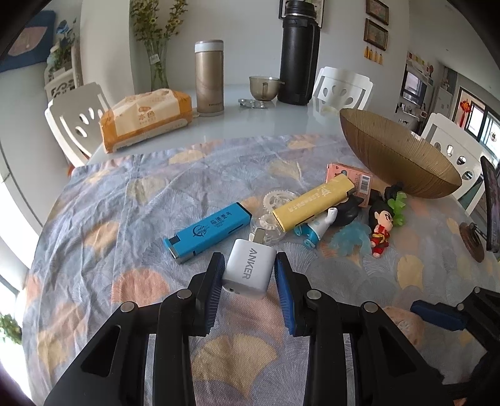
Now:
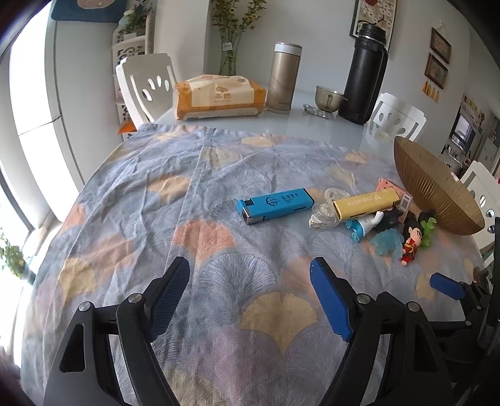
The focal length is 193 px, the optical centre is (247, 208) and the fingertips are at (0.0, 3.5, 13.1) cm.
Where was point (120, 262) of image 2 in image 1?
[76, 329]
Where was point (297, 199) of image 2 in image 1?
[230, 219]
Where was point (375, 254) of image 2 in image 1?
[339, 256]
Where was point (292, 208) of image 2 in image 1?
[226, 232]
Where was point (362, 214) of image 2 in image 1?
[311, 217]
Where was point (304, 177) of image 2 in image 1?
[240, 185]
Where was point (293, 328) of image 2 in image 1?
[251, 369]
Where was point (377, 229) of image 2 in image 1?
[336, 226]
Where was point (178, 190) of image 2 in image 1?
[109, 240]
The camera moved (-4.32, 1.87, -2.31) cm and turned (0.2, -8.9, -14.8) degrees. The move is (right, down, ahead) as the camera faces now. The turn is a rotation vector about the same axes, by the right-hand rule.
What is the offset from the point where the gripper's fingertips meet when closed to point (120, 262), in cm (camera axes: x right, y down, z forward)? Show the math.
Match in image 1: (76, 329)
Lens distortion: too large to triangulate
Depth by eye ≈ 13.2 cm
Right of the camera ≈ -10.7 cm
Down from the camera ≈ 4.5 cm
Offset = (right, down, depth) - fingertips = (-10.7, 4.5, 13.2) - (0.0, 3.5, 13.1) = (-10.7, 1.0, 0.1) cm
Between the fingers? no
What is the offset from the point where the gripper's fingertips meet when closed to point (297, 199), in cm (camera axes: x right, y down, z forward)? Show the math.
Match in image 1: (230, 219)
Lens distortion: small
Without the rotation = (230, 219) rotated by (-0.2, 8.9, 14.8) degrees = (257, 219)
Parallax in x = 257 - 297 = -40 px
Pixels from centre = 257 - 247 = 10 px
Depth = (focal length * move right - pixels from centre * move ahead) / parallax = (193 * (-4.32) - 10 * (-2.31)) / (-40) = (-833.76 - (-23.1)) / (-40) = -810.66 / (-40) = 20.3 cm
Right of the camera = (x - centre x) * depth / focal length = (297 - 247) * 20.3 / 193 = 5.3 cm
Down from the camera = (y - centre y) * depth / focal length = (199 - 208) * 20.3 / 193 = -0.9 cm
Offset = (right, down, depth) - fingertips = (5.3, -0.9, 20.3) - (0.0, 3.5, 13.1) = (5.3, -4.4, 7.2) cm
Between the fingers? no
